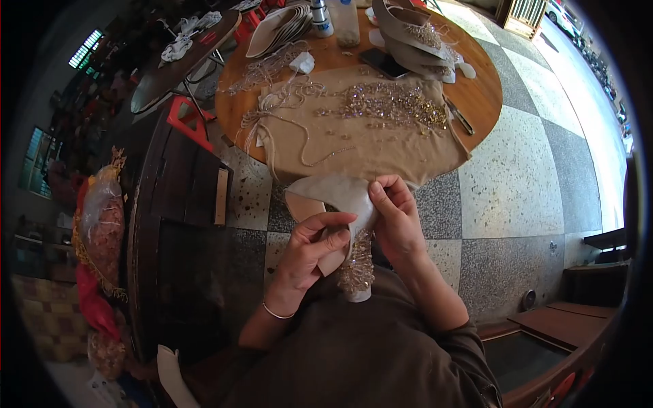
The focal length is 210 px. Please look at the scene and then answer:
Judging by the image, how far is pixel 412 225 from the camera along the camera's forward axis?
23.8cm

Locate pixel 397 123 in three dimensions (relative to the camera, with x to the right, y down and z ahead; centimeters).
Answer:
(15.6, -16.8, 38.5)

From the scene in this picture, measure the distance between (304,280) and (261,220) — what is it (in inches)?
38.65

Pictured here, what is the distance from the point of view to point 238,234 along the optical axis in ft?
3.909

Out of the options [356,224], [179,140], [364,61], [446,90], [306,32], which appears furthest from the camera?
[179,140]

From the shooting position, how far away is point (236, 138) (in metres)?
0.475

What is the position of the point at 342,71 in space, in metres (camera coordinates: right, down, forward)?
(0.052, -0.337, 0.445)

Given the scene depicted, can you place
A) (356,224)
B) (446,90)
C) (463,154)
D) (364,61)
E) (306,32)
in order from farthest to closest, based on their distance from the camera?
1. (306,32)
2. (364,61)
3. (446,90)
4. (463,154)
5. (356,224)

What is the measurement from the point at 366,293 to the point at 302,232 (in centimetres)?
13.0

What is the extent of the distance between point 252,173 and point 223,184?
0.801ft

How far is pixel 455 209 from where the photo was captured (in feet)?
3.150

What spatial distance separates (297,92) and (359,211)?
14.13 inches

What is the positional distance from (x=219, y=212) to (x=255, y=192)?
276mm

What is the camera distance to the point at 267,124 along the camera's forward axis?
0.449 m

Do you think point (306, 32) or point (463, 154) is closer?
point (463, 154)

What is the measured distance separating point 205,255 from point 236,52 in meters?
1.048

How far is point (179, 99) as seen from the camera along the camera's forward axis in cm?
103.1

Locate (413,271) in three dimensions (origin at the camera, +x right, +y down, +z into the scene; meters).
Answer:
(0.123, 0.088, 0.248)

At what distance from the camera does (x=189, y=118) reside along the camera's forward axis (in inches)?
63.14

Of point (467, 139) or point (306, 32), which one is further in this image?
point (306, 32)

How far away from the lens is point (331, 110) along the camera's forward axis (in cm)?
42.4

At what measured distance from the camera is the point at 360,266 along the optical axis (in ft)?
0.870

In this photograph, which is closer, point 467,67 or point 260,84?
point 467,67
